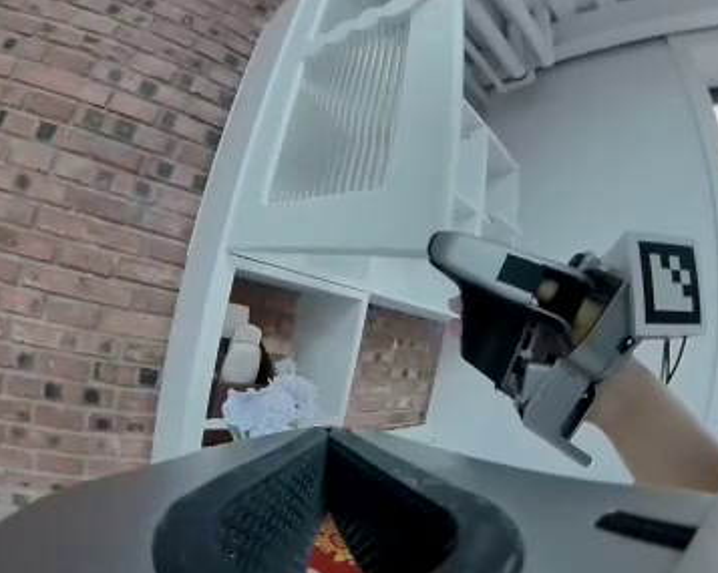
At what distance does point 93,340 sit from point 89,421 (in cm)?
18.5

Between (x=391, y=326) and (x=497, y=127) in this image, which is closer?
(x=391, y=326)

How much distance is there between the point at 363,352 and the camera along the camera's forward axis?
0.999 metres

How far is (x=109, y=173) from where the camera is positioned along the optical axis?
49.2 cm

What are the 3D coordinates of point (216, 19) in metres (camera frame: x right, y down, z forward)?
(-0.363, -0.730, 0.603)

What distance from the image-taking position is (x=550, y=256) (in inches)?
48.00

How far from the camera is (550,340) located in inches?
8.76

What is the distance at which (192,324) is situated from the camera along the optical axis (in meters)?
0.417

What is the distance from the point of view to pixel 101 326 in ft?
1.642

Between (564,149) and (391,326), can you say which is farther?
(564,149)

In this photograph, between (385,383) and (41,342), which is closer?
(41,342)

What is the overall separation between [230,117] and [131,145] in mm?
229

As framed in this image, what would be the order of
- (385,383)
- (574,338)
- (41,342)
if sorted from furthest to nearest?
1. (385,383)
2. (41,342)
3. (574,338)

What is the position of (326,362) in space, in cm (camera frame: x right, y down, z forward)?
(-6.4, 15.7, 61.1)

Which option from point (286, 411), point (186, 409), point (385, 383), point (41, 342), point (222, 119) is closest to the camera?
point (286, 411)

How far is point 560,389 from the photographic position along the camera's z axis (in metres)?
0.181

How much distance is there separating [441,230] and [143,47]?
2.667 ft

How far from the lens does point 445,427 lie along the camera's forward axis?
45.19 inches

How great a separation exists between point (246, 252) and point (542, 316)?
1.167 feet

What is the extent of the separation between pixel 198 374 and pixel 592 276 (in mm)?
442

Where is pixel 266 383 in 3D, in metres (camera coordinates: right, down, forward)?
(-0.145, 0.155, 0.457)

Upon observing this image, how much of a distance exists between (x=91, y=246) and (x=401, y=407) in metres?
1.118

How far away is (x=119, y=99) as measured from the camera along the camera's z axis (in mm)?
483
